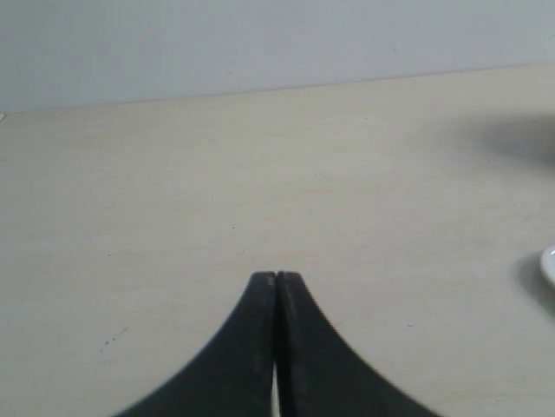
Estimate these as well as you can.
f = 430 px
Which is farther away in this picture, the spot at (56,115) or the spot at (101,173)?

the spot at (56,115)

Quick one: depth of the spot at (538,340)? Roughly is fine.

292 millimetres

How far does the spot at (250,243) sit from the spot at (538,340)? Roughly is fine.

229 millimetres

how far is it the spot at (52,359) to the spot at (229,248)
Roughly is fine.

156 millimetres

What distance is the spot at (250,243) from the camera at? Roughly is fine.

389 millimetres

